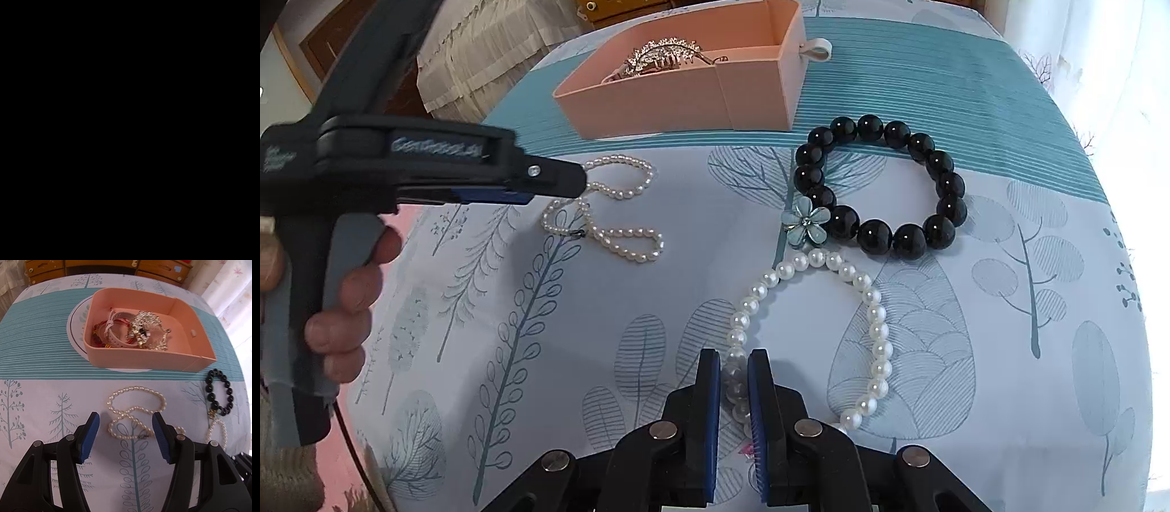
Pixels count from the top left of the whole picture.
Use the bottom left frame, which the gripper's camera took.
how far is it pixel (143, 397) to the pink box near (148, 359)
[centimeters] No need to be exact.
5cm
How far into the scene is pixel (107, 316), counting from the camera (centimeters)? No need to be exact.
18cm
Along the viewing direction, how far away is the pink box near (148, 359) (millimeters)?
132mm
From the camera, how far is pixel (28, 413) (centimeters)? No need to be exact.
12cm
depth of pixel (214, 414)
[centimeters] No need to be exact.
16cm
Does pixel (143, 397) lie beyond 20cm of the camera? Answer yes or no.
No
